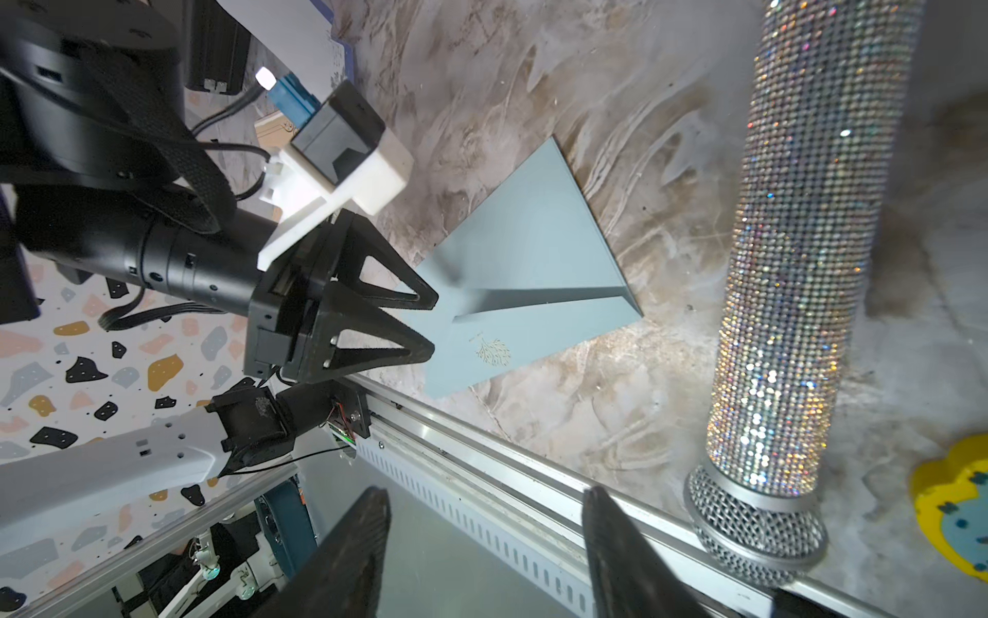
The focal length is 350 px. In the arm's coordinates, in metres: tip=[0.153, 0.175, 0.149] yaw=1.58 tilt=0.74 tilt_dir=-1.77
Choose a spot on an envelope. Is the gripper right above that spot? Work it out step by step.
Envelope: at (523, 273)
Where the gripper would land: (654, 341)
Gap right in the image ≈ -0.090 m
Gap up in the image ≈ 0.022 m
Image right, in the arm's axes = (cos(yaw), sin(yaw)) = (cos(1.58), sin(1.58)) = (-0.009, 1.000)
Image up, in the arm's axes = (-sin(yaw), cos(yaw)) = (-1.000, -0.009)
Move = gap right * image right + gap up * image up = -0.090 * (-0.009, 1.000) + 0.022 * (-1.000, -0.009) = (-0.021, -0.090) m
Goal = tip + move = (0.153, 0.175) + (-0.021, -0.090) = (0.132, 0.085) m
Distance to move = sqrt((-0.021)^2 + (-0.090)^2) = 0.092 m
Lined up (within 0.02 m)? 0.092 >= 0.02, so no
